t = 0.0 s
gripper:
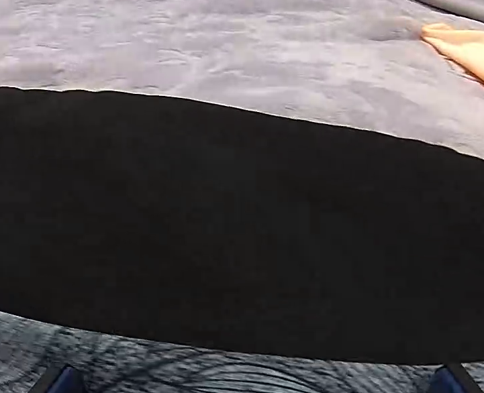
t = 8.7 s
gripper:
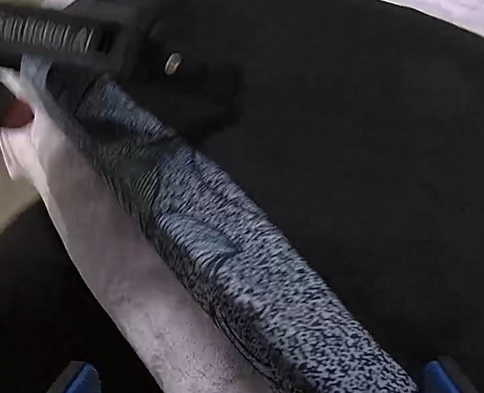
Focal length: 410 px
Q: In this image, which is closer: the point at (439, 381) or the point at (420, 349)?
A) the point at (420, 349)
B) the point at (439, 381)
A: B
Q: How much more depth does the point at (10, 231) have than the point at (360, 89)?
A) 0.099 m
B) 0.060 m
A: A
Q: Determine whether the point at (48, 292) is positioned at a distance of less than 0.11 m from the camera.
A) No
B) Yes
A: A
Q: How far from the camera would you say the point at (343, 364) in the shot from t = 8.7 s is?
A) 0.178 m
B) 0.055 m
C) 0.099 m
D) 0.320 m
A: C
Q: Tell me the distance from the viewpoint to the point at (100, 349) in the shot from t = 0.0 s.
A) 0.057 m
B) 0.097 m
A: B
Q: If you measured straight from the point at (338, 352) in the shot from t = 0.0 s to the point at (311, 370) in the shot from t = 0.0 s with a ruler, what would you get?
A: 0.009 m
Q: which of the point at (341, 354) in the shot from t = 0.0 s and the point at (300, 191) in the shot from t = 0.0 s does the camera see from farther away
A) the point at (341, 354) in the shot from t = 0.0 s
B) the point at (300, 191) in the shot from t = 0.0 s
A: B
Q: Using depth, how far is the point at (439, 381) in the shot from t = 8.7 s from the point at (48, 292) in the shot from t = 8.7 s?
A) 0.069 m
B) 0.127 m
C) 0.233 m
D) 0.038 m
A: C
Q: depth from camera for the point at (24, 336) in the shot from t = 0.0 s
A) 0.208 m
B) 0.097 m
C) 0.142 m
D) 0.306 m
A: B
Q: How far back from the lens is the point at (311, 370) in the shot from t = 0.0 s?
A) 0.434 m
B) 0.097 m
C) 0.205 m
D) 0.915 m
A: B
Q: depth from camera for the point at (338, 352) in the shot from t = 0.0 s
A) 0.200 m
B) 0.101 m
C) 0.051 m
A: B
